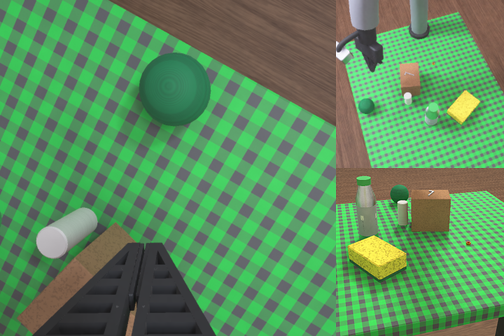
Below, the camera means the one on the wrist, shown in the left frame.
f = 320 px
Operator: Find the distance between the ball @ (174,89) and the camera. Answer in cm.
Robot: 23.0 centimeters, roughly.
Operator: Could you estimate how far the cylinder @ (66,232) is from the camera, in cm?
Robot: Looks like 25.9 centimeters.
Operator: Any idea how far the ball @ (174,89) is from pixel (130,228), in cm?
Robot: Close to 14.5 centimeters.
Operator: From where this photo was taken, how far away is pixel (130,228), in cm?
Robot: Roughly 31.0 centimeters from the viewpoint.
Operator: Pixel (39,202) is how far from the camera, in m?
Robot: Maybe 0.324 meters.
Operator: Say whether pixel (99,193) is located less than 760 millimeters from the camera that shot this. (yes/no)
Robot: yes
